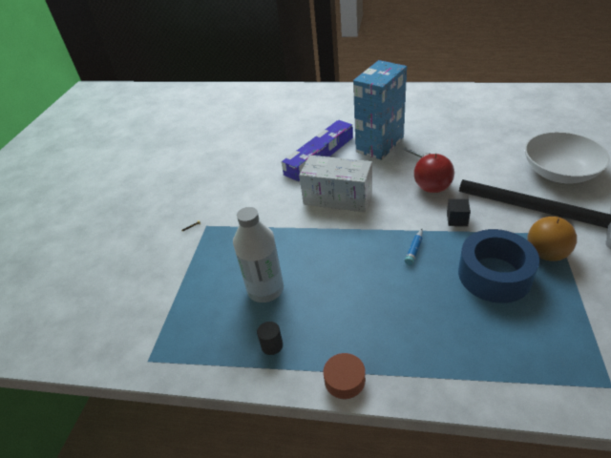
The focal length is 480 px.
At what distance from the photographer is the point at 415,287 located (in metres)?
0.75

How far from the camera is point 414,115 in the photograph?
1137mm

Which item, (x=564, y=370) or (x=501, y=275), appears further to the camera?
(x=501, y=275)

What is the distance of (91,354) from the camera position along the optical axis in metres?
0.73

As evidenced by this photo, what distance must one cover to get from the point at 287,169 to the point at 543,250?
20.02 inches

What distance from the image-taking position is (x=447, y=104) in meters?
1.16

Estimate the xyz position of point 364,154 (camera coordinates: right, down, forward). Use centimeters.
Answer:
(12.9, -16.4, 103.5)

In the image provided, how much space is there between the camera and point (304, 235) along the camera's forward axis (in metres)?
0.87

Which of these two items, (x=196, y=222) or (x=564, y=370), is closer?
(x=564, y=370)

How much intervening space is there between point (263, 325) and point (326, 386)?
0.12 metres

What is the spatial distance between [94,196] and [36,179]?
17.2 cm

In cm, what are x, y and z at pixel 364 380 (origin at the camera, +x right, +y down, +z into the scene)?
(7.8, 20.0, 62.6)

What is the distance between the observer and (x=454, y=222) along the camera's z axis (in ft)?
2.75

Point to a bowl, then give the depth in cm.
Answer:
(566,156), 94.8 cm

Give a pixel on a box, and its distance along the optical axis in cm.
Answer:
[318,147], 100.9 cm

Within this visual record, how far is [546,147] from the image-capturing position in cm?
95.8

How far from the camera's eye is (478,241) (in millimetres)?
743

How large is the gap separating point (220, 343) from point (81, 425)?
1.07m

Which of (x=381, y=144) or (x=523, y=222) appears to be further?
(x=381, y=144)

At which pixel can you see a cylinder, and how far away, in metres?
(269,338), 0.665 metres
